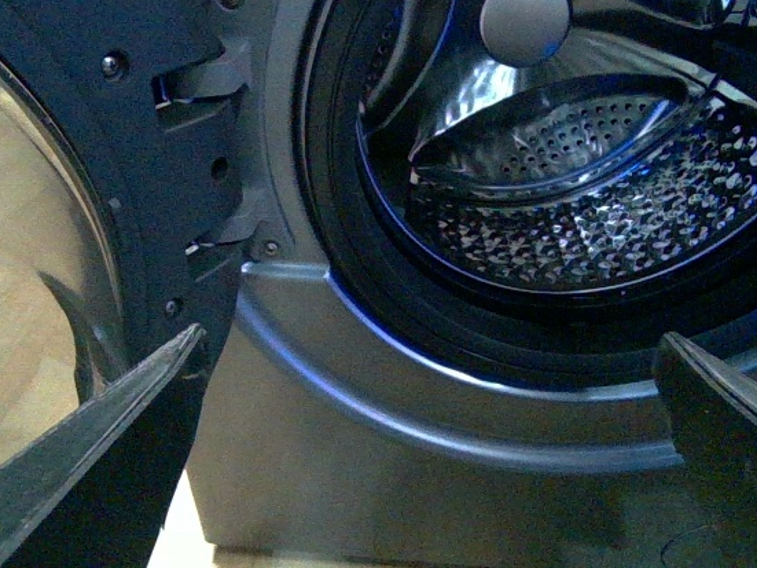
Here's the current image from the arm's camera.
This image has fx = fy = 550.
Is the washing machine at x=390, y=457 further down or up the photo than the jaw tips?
down
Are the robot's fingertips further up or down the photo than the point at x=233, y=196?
down
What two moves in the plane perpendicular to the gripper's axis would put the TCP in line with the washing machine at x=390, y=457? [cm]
right 0.2; down 30.5
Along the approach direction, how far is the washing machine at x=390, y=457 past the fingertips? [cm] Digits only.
22.1
